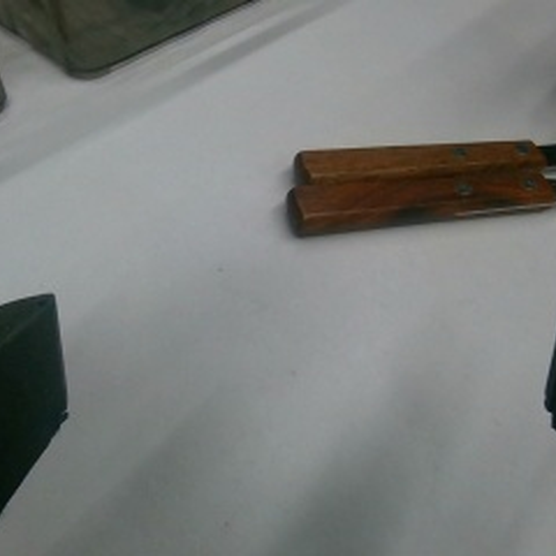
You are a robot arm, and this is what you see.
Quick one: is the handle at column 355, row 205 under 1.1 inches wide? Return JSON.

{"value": true}

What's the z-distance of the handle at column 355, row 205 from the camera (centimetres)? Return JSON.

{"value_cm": 16.9}

